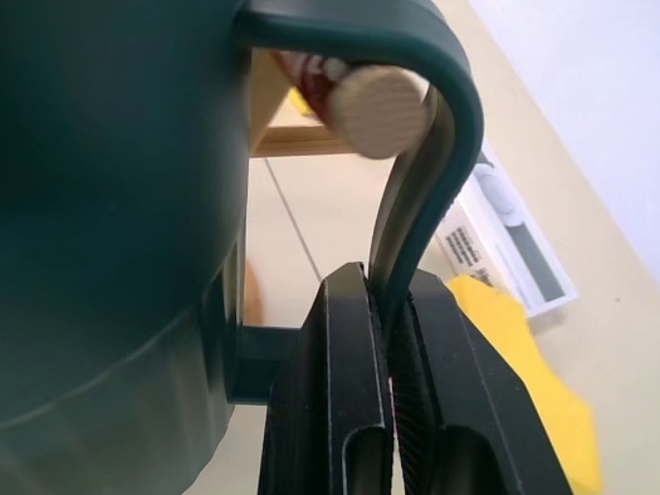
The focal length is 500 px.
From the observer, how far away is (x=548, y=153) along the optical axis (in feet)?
1.87

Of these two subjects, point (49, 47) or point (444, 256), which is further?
point (444, 256)

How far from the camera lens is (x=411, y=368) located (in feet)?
0.22

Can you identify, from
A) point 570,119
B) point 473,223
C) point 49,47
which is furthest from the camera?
point 570,119

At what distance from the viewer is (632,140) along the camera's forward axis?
53.5 cm

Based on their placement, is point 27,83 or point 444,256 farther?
point 444,256

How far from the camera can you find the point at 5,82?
5.1cm

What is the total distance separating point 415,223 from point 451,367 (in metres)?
0.02

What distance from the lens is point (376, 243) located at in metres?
0.08

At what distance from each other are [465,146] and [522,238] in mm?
333

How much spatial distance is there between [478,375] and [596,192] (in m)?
0.59

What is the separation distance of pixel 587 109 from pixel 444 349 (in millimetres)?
599

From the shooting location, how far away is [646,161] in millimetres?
527

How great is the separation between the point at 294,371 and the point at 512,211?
347 mm

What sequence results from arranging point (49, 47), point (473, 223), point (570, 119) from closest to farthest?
point (49, 47)
point (473, 223)
point (570, 119)

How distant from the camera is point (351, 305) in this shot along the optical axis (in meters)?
0.07

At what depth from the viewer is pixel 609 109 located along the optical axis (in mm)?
553

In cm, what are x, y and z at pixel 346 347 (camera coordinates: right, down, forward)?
(0.2, 1.3, 6.6)

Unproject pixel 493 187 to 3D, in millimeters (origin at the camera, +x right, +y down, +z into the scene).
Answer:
(126, -46, 385)

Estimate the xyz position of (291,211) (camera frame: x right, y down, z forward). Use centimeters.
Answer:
(-2.5, -2.3, 32.0)

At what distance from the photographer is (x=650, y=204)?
52.6 centimetres
